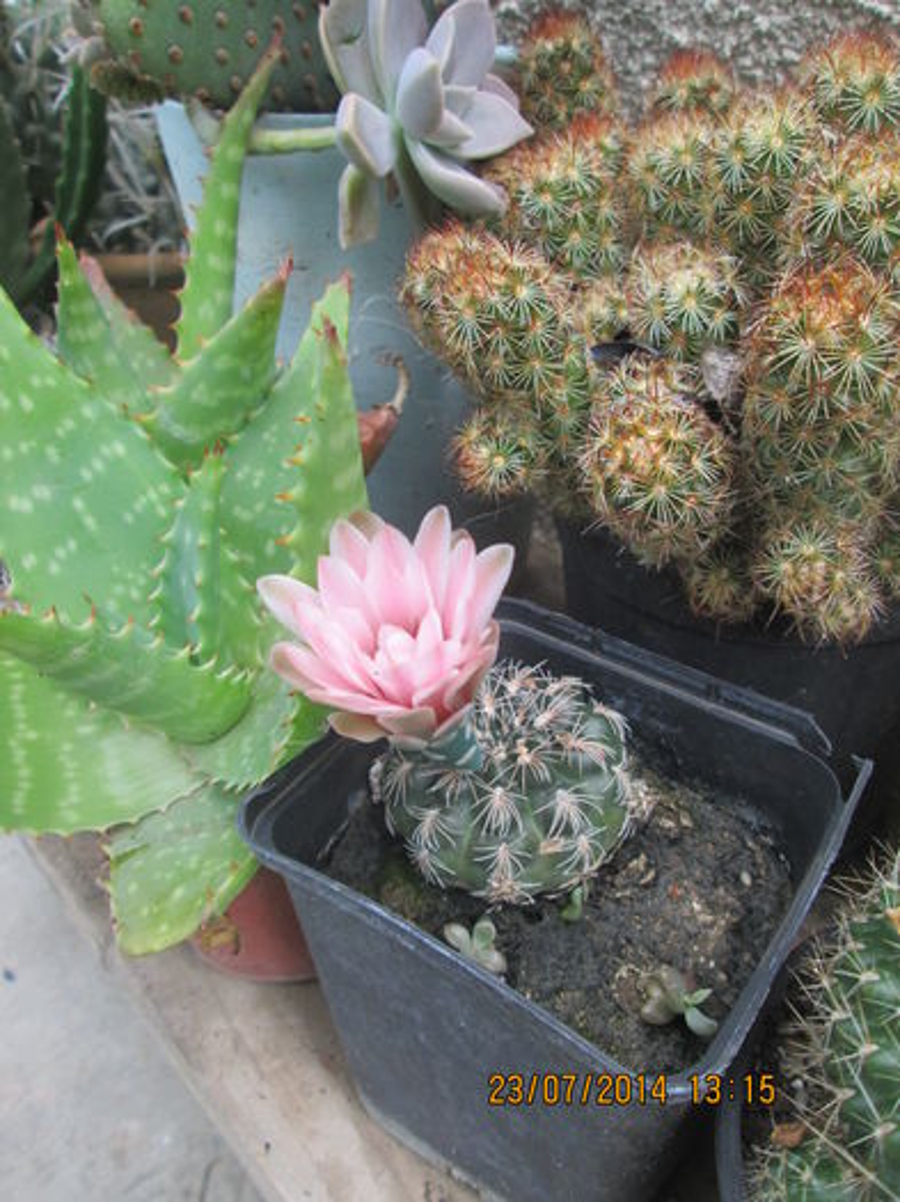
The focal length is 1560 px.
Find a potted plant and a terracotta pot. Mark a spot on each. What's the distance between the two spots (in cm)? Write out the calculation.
Potted plant: pixel (532, 859), depth ~ 27.9 cm
Terracotta pot: pixel (257, 935), depth ~ 33.7 cm
Difference in the image plane ~ 6.2 cm
Depth difference = 33.7 - 27.9 = 5.8 cm
Total distance = sqrt(difference in the image plane**2 + depth difference**2) = sqrt(6.2**2 + 5.8**2) = 8.5 cm
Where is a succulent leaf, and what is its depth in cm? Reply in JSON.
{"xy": [218, 223], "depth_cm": 32.5}
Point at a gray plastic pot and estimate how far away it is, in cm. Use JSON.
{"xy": [374, 312], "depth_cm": 38.6}
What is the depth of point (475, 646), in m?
0.24
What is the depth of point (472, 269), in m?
0.30
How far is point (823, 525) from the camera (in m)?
0.29
